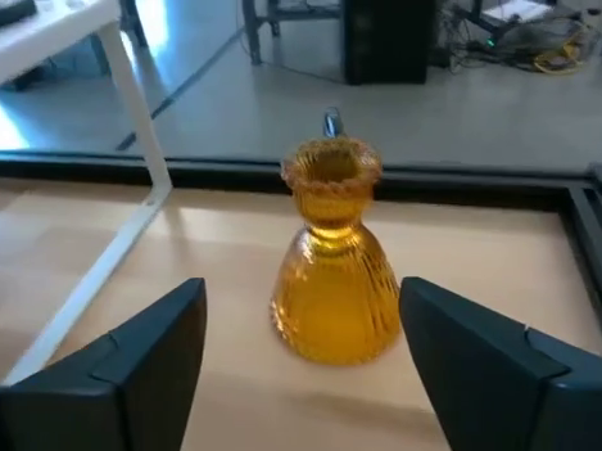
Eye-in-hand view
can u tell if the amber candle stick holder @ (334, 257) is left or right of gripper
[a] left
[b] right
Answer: [b] right
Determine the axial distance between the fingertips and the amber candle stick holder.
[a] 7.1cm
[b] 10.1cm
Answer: [a] 7.1cm
